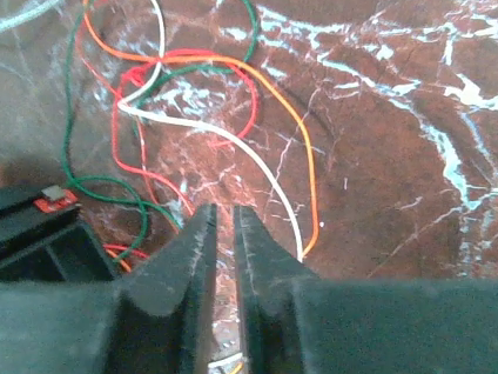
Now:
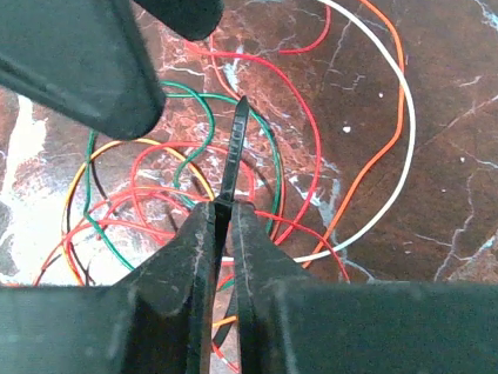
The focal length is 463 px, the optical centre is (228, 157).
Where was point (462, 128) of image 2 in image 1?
[405, 256]
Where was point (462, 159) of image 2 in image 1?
hidden
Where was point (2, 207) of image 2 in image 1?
out of view
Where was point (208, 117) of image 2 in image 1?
hidden
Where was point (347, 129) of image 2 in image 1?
hidden
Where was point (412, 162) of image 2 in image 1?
hidden
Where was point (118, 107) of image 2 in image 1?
moved
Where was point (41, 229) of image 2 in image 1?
out of view
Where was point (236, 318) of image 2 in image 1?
on the gripper
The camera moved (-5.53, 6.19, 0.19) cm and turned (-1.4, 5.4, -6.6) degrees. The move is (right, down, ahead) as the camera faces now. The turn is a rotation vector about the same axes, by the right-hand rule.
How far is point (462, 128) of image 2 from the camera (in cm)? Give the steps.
Same point in image 1: (405, 256)
Lens distortion: small
With the camera's turn undone = (405, 256) rotated by (1.4, -5.4, 6.6) degrees = (345, 258)
Disparity in y = 258 - 128 = 130 px
Pixels from centre = 258 - 157 = 101 px
Depth = (focal length * move down - pixels from centre * move ahead) / disparity = (463 * 6.19 - 101 * 0.19) / 130 = (2865.97 - 19.19) / 130 = 2846.78 / 130 = 21.9 cm
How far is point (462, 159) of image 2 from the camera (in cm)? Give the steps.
Same point in image 1: hidden, so can't triangulate
Estimated depth: about 21.4 cm
